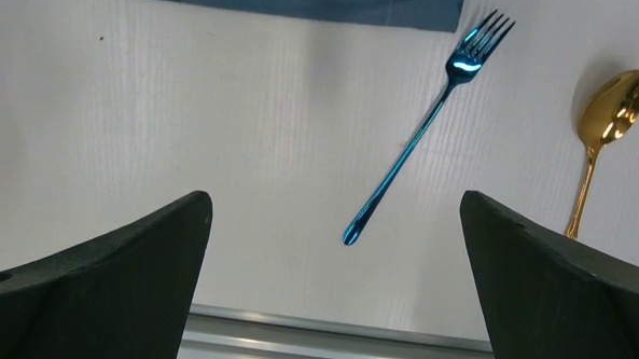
Query: Which direction, right or left as seen in the image, should the shiny gold metal spoon near (x=614, y=108) be nudged to get it farther from the fork near (x=477, y=45)?
Options: right | left
Result: right
Query: Reading the objects left to right like words in a sentence, does the fork near (x=477, y=45) come after or before the shiny gold metal spoon near (x=614, y=108)?
Options: before | after
Result: before
